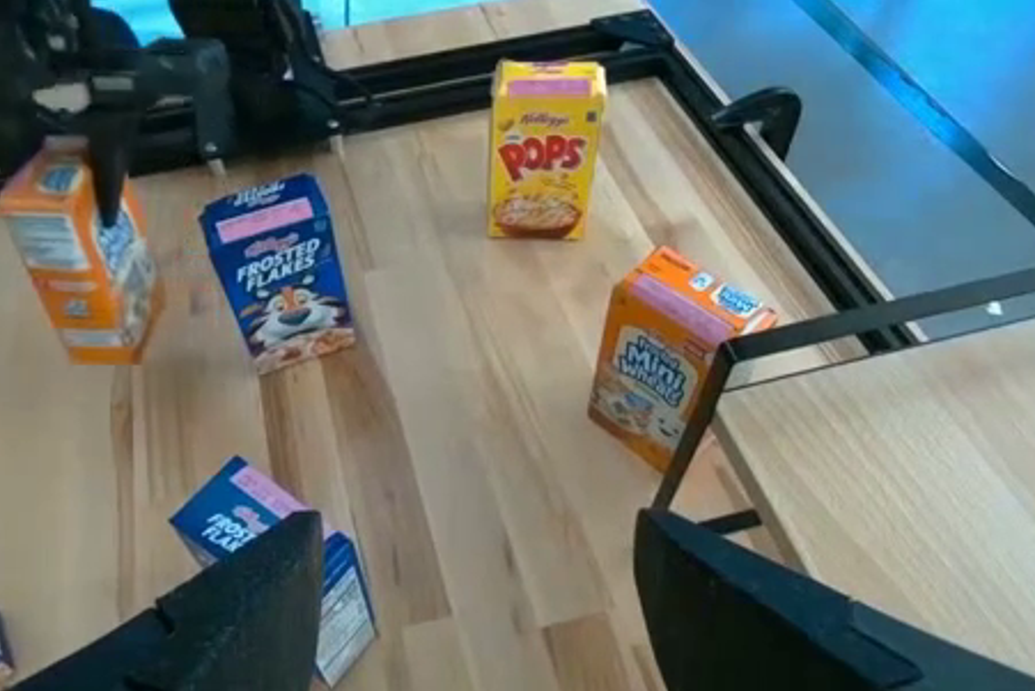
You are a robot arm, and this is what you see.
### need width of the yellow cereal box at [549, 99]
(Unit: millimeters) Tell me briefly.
Just about 72 mm.

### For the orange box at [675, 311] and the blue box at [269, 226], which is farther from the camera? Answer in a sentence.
The more distant is the blue box.

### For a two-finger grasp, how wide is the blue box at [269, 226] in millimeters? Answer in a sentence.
I'd put it at 71 mm.

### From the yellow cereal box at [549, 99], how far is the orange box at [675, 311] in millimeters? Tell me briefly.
roughly 201 mm

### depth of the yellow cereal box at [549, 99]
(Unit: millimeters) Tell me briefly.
Around 491 mm.

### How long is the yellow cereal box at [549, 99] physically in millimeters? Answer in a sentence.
It's about 127 mm long.

